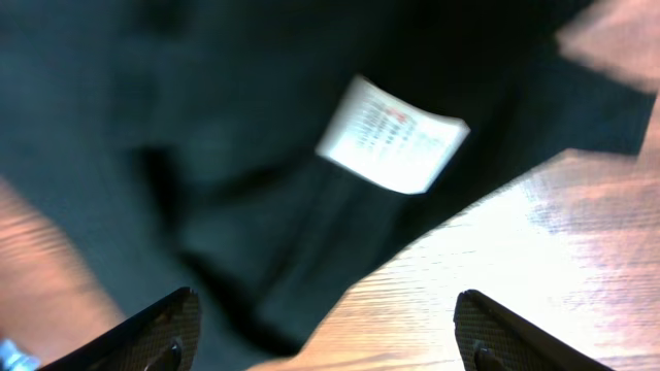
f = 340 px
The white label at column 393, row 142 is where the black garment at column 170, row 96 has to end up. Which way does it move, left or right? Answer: right
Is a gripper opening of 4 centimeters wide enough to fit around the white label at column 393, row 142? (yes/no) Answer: no
